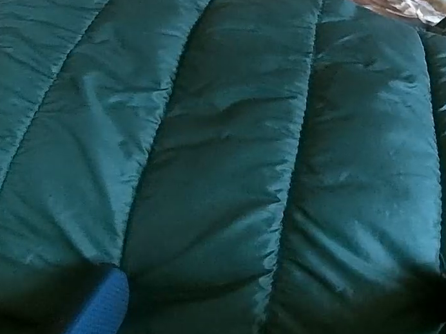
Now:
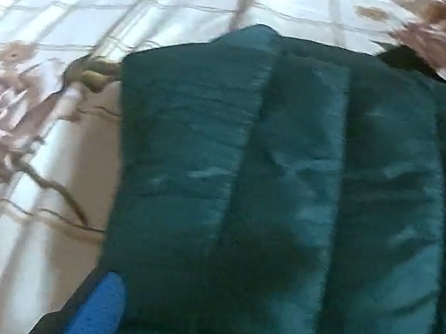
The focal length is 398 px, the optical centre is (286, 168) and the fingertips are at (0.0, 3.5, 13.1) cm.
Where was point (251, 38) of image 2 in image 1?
out of view
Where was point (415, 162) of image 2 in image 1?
[262, 85]
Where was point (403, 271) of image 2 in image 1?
[218, 242]
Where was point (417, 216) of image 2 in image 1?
[249, 162]
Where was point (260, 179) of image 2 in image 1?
[59, 114]
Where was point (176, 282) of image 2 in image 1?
out of view
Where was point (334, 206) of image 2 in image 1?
[142, 154]
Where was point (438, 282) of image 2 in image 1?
[271, 261]
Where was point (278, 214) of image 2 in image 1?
[70, 162]
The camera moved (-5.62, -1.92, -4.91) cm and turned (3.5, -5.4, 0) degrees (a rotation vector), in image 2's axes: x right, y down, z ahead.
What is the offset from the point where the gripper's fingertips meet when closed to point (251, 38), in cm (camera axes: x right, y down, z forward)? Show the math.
Match in image 1: out of view, so can't triangulate
Depth by eye ≈ 26.3 cm
Right of the camera ≈ -2.4 cm
Down from the camera ≈ -8.9 cm
Offset = (right, down, depth) - fingertips = (-2.4, -8.9, 26.3) - (0.0, 3.5, 13.1) = (-2.4, -12.4, 13.2) cm
Between the fingers? no
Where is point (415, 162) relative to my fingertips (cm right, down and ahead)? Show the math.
Match in image 1: (262, 85)
Lens distortion: small
With the camera's turn undone = (262, 85) rotated by (-3.5, 5.4, 0) degrees = (300, 110)
Disparity in x = 300 - 415 = -115 px
Pixels from centre = 300 - 286 = 14 px
Depth = (focal length · move right - pixels from centre · move ahead) / disparity = (398 · (-5.62) - 14 · (-4.91)) / (-115) = (-2236.76 - (-68.74)) / (-115) = -2168.02 / (-115) = 18.9 cm
Right of the camera ≈ 6.4 cm
Down from the camera ≈ -0.3 cm
Offset = (right, down, depth) - fingertips = (6.4, -0.3, 18.9) - (0.0, 3.5, 13.1) = (6.4, -3.8, 5.8) cm
Between the fingers? no
